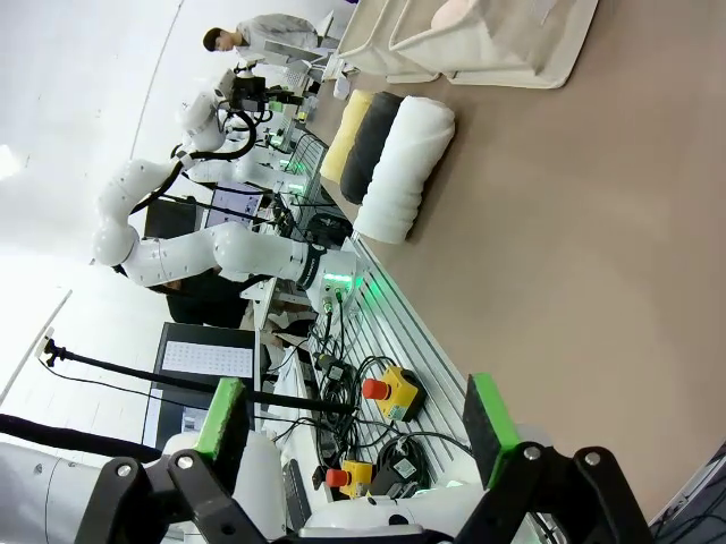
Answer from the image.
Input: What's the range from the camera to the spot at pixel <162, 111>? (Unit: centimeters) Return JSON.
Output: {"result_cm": 408.2}
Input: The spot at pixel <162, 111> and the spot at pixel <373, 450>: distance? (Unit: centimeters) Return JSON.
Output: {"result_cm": 463.5}
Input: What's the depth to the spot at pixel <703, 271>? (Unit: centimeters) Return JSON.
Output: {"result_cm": 20.5}
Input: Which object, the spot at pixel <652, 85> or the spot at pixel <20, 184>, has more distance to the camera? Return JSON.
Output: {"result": "spot at pixel <20, 184>"}
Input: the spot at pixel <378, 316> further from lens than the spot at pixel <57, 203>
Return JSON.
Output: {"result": false}
